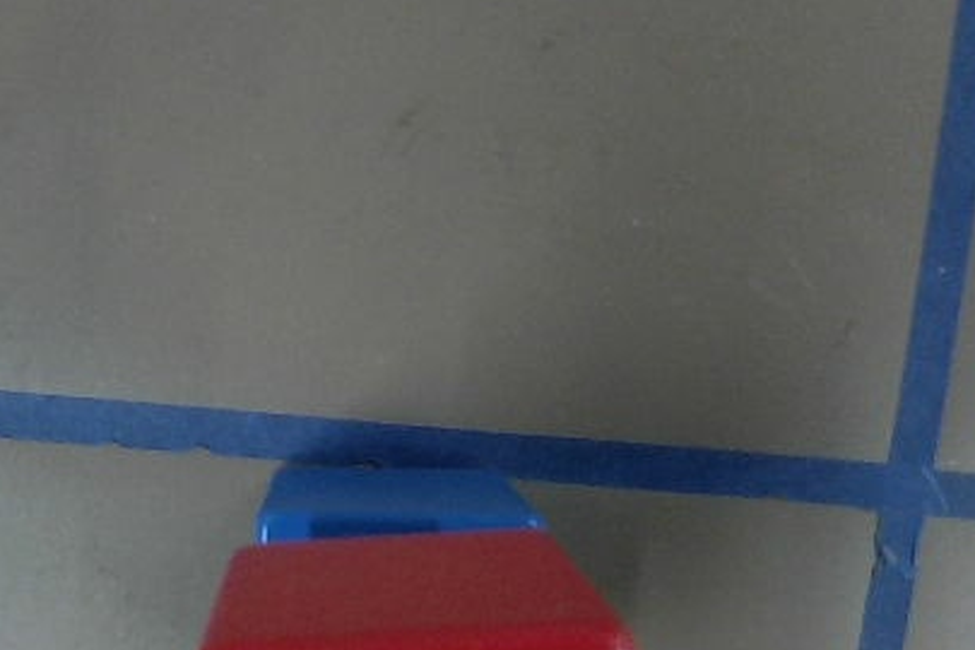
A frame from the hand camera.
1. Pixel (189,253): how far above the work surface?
0.0 cm.
